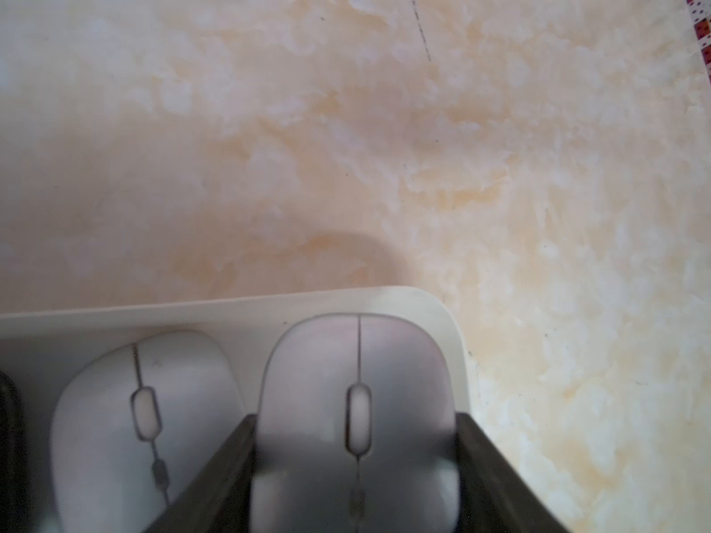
**Question:** Work out how far the point at (546,224) is from the camera's viewpoint. Answer in millimetres.
**Answer:** 206 millimeters.

**Question:** What's the depth to the point at (298,494) (millimetres)?
**Answer:** 74 millimeters.

**Question:** Quick check: how far is the point at (547,55) from the point at (298,494) (millimetres)?
**Answer:** 308 millimeters.

**Question:** What's the camera-distance offset of the point at (562,397) beyond the point at (242,441) (millimetres)?
**Answer:** 107 millimeters.

